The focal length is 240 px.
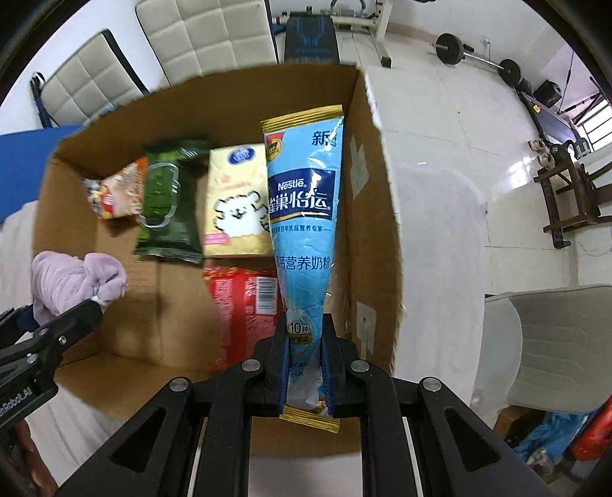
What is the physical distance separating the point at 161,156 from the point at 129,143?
0.138 ft

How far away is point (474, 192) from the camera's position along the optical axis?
22.6cm

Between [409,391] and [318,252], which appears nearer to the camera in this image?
[409,391]

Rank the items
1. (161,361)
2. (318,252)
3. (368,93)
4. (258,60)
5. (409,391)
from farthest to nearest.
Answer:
(258,60), (161,361), (368,93), (318,252), (409,391)

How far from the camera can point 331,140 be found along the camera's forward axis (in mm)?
83

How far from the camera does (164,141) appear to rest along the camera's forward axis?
18.5 centimetres

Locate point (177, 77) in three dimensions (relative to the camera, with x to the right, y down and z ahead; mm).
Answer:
(-472, -672, 581)

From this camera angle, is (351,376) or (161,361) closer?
(351,376)

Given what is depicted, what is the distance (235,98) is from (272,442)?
0.833 feet

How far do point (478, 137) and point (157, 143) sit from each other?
1.58 meters

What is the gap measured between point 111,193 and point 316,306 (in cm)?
24.8

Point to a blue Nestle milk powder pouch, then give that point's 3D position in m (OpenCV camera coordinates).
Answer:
(301, 213), at (-0.001, -0.017, 0.087)

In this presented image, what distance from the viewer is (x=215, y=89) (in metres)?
0.14

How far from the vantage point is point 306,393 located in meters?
0.11

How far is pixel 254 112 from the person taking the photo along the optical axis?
17.0 cm

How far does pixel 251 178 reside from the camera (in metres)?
0.18

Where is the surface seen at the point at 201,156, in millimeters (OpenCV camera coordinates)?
(-102, -101, 202)

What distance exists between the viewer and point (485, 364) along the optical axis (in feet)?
1.53
